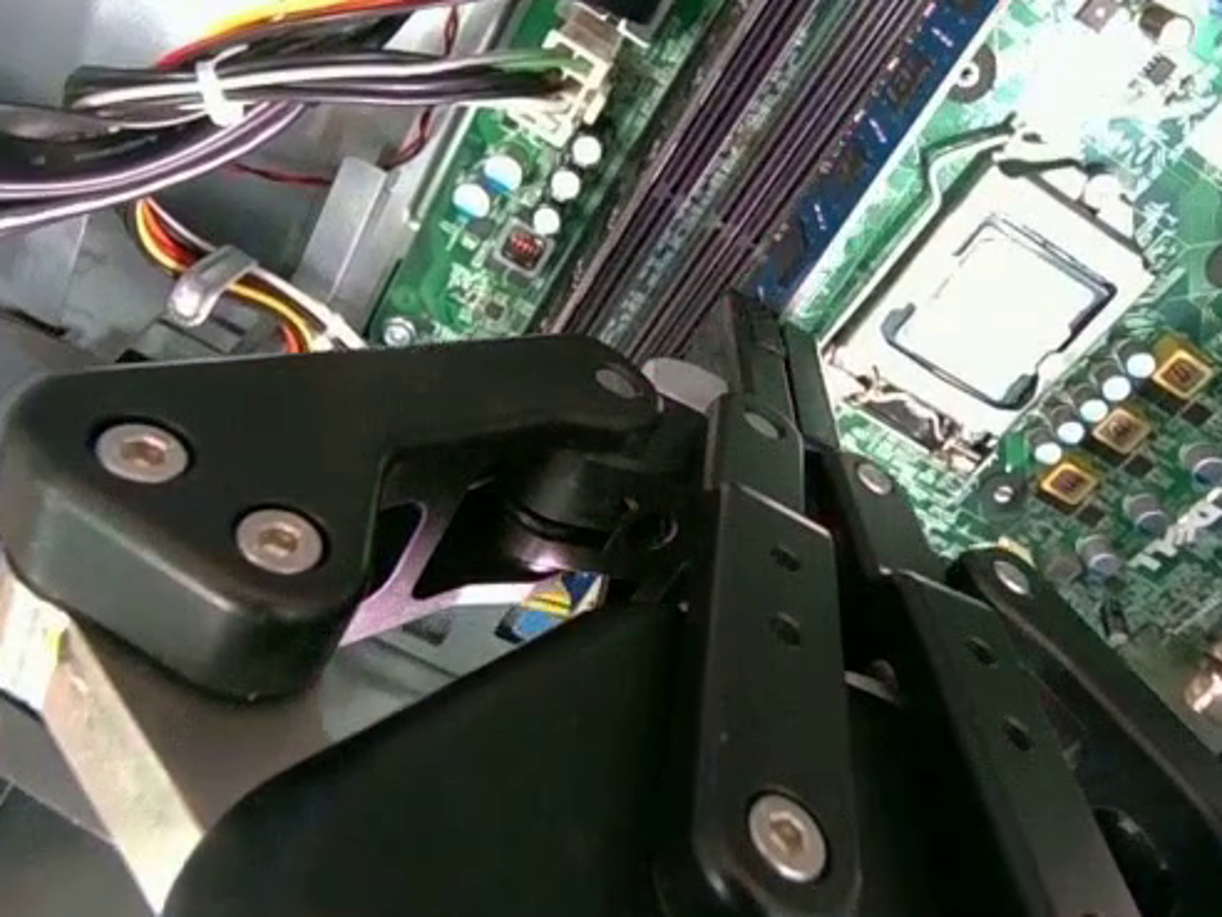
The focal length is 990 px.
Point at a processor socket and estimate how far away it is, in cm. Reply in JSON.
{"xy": [1004, 284], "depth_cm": 21.3}
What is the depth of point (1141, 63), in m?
0.19
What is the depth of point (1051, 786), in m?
0.08
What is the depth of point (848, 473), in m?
0.13
